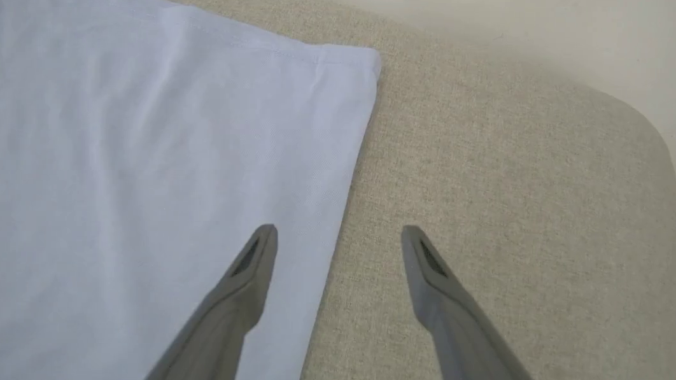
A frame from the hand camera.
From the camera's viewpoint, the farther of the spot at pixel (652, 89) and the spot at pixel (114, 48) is the spot at pixel (652, 89).
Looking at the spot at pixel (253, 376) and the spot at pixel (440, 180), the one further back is the spot at pixel (440, 180).
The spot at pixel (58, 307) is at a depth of 174 mm.
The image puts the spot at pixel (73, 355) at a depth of 168 mm.
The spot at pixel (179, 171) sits 210 mm from the camera.
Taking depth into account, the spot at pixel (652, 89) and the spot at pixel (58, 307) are 643 mm apart.
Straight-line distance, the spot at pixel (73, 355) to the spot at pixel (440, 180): 258 mm.
